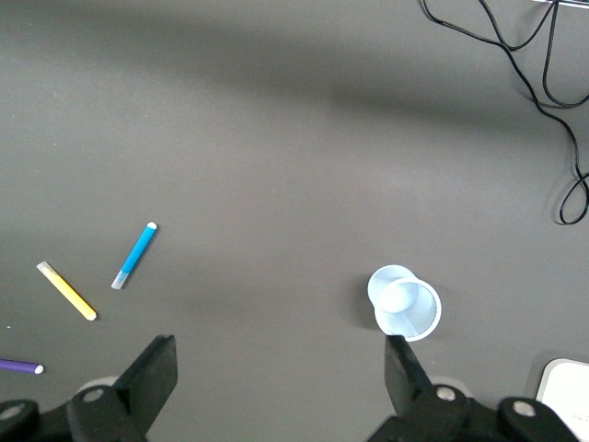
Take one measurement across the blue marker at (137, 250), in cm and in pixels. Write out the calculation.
Real size ≈ 13.3 cm
Endpoints: (115, 288), (154, 223)
Apparent size = √((154 − 115)² + (288 − 223)²) = 76 px
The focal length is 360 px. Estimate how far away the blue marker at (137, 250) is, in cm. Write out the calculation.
Depth = focal length × real size ÷ apparent size = 360 × 13.3 ÷ 76 = 63.0 cm
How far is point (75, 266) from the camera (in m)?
0.609
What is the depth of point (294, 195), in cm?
57.6
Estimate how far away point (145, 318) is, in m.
0.610
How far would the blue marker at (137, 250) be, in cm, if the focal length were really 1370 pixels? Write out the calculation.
Depth = focal length × real size ÷ apparent size = 1370 × 13.3 ÷ 76 = 239.8 cm
